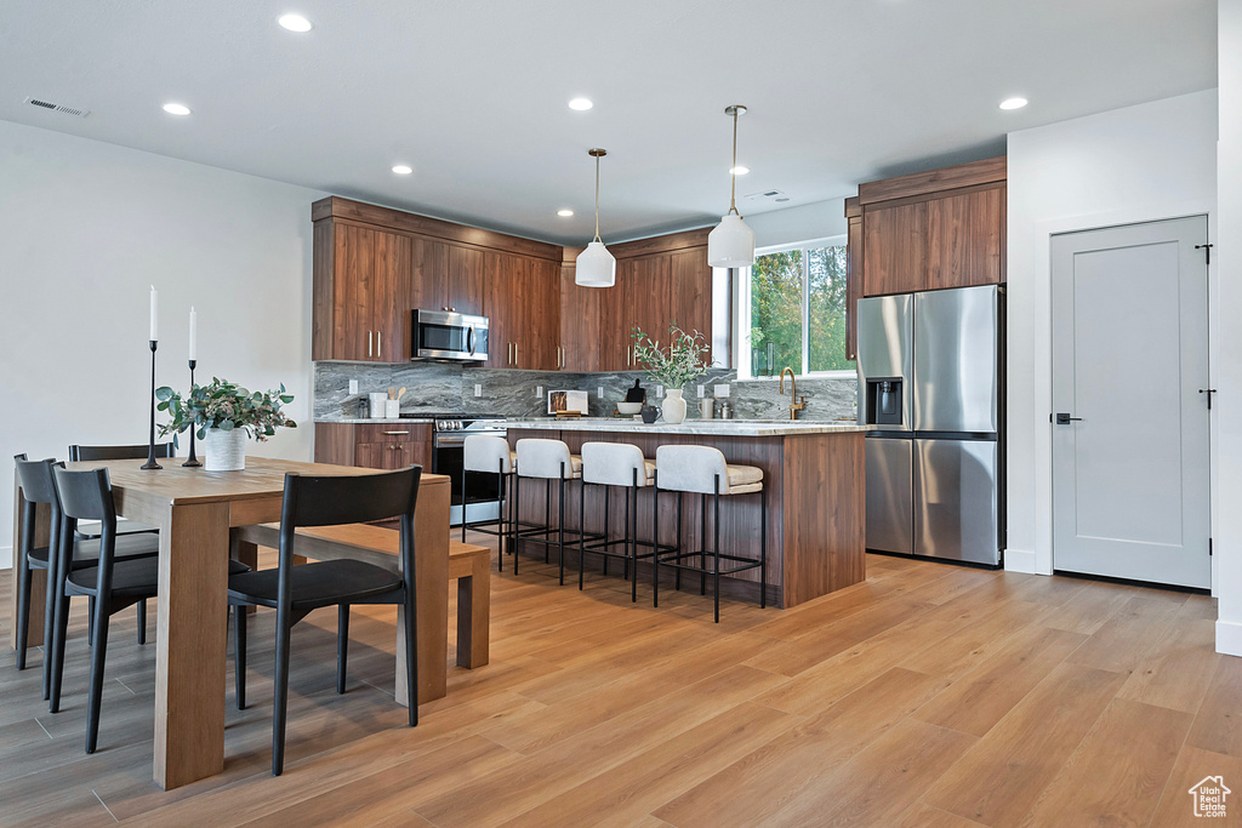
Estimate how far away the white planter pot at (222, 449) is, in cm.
252.3
